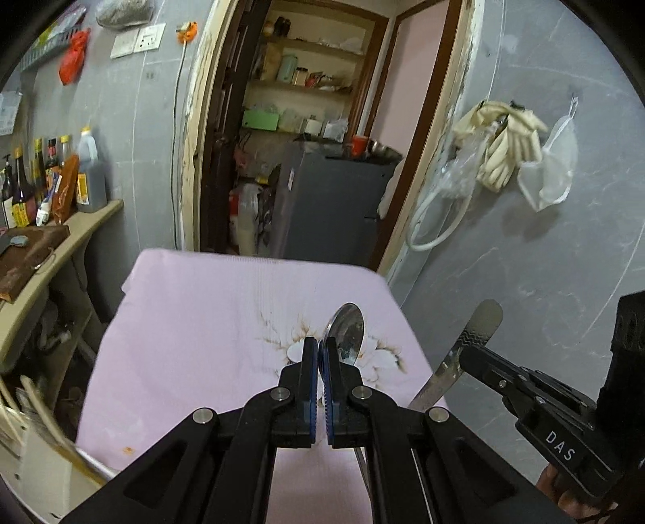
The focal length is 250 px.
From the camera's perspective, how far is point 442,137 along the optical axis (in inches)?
23.84

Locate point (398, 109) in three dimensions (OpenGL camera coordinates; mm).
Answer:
(458, 982, -1121)

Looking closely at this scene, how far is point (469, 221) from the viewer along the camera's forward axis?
0.649m

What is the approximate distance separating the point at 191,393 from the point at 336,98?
80.91 inches

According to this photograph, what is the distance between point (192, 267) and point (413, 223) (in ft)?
1.821

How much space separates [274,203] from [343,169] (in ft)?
2.039

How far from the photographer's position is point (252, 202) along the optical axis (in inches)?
59.89

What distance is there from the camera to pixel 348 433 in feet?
0.214

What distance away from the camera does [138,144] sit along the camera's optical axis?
474 millimetres

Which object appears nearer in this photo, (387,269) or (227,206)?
(387,269)

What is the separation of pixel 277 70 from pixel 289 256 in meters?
1.411

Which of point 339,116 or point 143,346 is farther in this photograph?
point 339,116

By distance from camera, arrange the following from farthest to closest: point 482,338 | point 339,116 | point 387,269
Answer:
point 339,116, point 387,269, point 482,338

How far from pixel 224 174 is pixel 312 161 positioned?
25.21 inches

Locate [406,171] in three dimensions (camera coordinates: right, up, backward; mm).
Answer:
(307, 384, -768)

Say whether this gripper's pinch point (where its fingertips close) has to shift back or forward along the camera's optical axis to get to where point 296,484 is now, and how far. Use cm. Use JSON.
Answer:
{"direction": "forward", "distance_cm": 5.5}

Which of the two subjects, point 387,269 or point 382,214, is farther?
point 382,214

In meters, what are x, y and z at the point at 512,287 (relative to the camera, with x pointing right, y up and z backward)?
(0.497, -0.015, -0.493)

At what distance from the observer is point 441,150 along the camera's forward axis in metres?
0.629

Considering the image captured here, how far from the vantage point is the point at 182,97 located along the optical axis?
0.435m

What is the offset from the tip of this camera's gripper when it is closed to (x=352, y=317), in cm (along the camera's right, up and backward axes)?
(2.1, 1.2, -2.1)

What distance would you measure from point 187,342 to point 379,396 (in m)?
0.292

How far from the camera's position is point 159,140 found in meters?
0.490

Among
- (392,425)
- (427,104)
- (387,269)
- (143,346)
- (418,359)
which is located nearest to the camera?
(392,425)

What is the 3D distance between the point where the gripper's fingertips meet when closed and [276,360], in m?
0.201

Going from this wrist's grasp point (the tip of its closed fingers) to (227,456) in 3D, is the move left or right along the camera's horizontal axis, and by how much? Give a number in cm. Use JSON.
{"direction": "left", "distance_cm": 2.4}

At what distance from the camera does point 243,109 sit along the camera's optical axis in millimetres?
1347
